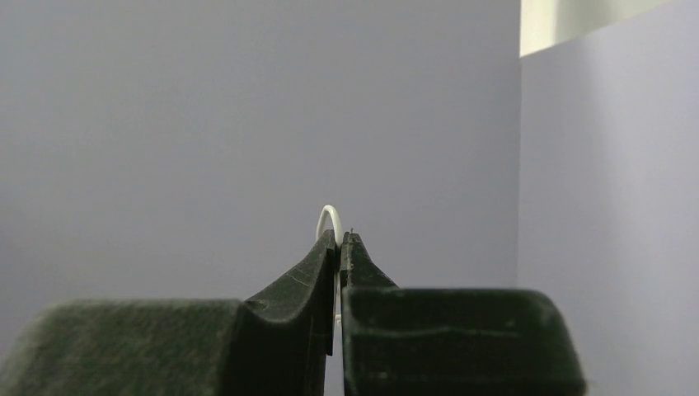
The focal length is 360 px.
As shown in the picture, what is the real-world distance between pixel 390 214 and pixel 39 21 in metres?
0.597

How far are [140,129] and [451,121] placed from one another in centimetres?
49.9

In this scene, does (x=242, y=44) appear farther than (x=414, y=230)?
No

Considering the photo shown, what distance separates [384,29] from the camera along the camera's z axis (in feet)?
1.869

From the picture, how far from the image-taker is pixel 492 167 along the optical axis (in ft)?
2.053

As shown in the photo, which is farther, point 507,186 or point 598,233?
point 507,186

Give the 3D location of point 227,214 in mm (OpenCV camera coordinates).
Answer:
(-208, 29, 581)

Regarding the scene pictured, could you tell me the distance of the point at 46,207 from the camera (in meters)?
0.546

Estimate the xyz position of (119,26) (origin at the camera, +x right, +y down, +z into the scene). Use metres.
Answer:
(-0.351, -0.251, 0.524)

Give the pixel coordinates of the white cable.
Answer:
(337, 226)

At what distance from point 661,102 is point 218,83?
1.897 feet

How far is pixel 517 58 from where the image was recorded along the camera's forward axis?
605mm

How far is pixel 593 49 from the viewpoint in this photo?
1.545 feet

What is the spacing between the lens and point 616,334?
1.443ft

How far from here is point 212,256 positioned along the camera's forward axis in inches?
23.08

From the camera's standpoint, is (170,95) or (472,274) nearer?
(170,95)

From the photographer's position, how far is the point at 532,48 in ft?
2.048

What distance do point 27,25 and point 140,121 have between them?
0.639ft
